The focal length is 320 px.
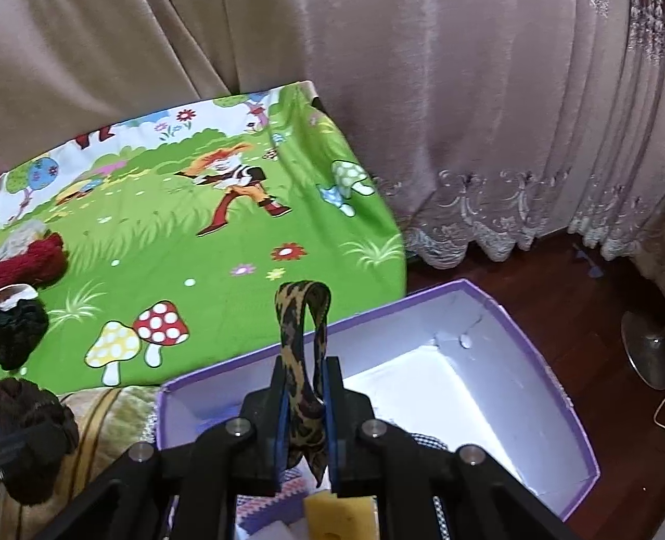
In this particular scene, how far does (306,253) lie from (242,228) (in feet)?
0.29

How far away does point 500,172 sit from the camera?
80.8cm

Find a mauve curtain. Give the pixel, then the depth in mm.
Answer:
(408, 88), 611 mm

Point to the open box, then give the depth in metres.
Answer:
[538,369], 0.235 metres

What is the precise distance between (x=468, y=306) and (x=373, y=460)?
26.9cm

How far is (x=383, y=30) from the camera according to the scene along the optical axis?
0.50 metres

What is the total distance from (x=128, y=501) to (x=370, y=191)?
14.53 inches

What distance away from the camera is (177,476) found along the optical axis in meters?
0.06

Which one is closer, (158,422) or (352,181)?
(158,422)

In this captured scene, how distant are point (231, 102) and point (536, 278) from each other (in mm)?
1284

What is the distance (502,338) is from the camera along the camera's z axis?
275 mm

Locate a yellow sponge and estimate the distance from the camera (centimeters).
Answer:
[335, 522], 19.6 centimeters

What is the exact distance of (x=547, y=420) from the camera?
222 millimetres

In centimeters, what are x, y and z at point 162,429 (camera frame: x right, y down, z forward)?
(-12.4, 11.8, 19.0)

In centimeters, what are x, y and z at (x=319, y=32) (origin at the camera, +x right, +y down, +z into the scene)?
(-1.5, -48.3, 51.9)

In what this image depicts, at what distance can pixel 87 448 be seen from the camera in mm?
137

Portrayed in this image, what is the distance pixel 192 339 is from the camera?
25.7cm

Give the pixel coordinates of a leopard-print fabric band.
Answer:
(302, 353)

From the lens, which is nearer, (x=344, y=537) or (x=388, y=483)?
(x=388, y=483)

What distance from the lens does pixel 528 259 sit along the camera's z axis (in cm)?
122.9

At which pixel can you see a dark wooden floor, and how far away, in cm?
(528, 280), 115.2 cm
